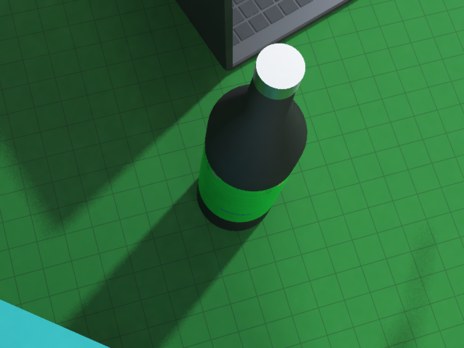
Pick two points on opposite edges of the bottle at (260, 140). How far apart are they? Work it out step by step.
Real span ≈ 7.4 cm
Edges: (211, 112), (297, 161)
Span in the image = sqrt((297 - 211)^2 + (161 - 112)^2) = 99 px
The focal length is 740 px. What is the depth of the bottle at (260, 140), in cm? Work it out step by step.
Depth = focal length * real span / span in the image = 740 * 7.4 / 99 = 55.3 cm
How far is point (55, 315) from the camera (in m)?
0.685
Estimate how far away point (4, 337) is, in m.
0.364
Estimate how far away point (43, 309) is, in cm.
68.5
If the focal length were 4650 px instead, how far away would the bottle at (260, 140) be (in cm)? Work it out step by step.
Depth = focal length * real span / span in the image = 4650 * 7.4 / 99 = 347.6 cm
